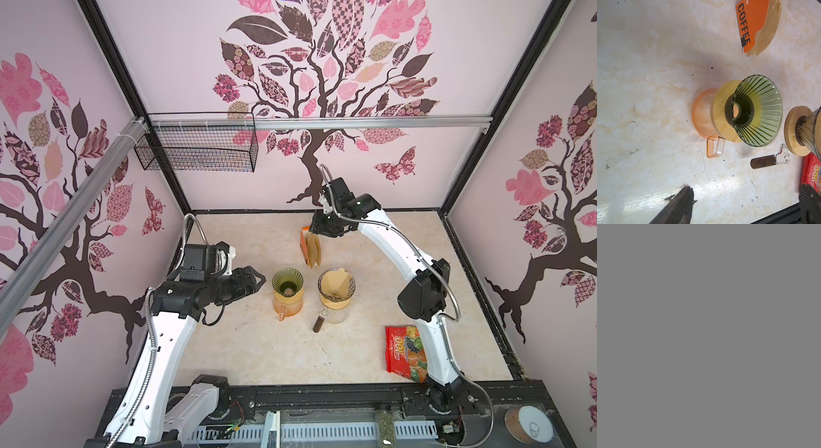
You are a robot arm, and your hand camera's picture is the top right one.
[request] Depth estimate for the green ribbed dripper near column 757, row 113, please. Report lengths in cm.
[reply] 25.5cm
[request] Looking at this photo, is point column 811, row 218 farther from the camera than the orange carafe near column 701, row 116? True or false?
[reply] False
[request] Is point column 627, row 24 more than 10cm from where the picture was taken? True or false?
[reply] True
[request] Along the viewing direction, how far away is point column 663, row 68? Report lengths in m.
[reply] 0.311m
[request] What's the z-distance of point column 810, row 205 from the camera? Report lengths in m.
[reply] 0.071m
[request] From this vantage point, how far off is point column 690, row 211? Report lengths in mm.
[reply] 99mm
